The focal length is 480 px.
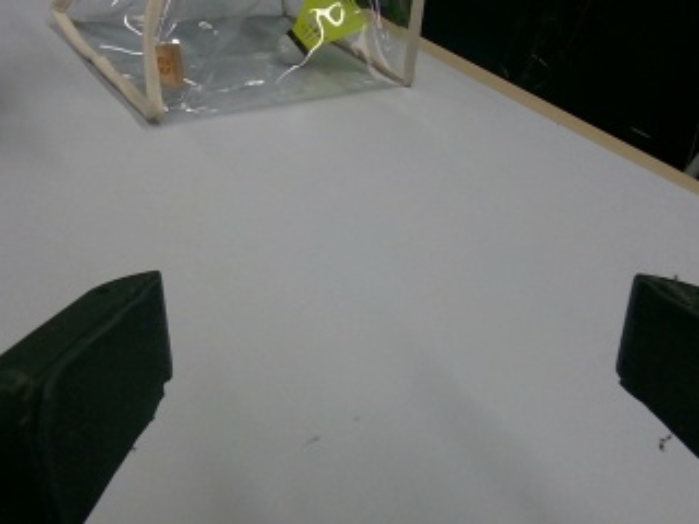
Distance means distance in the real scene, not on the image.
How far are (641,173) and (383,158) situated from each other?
0.225 meters

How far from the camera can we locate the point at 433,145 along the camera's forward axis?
36.7cm

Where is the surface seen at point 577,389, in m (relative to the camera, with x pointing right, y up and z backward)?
(0.103, -0.058, -0.213)

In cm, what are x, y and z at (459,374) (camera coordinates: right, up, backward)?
(4.9, -4.9, -20.8)

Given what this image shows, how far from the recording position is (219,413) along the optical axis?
176mm

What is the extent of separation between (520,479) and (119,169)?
26.1 cm

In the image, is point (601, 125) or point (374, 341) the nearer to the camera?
point (374, 341)

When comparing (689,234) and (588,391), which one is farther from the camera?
(689,234)

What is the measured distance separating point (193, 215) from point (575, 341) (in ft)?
0.686

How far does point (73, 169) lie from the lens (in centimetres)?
27.0

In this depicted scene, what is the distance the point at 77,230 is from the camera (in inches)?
9.24

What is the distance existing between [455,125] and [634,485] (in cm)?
29.9

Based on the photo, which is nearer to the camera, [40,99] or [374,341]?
[374,341]

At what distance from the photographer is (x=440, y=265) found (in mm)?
262

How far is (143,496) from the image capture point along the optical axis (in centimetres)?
15.1

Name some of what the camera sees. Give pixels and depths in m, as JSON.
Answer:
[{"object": "bag", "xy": [217, 55], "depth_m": 0.422}]

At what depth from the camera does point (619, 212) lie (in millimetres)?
338

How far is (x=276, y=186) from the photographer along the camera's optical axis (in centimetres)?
29.1
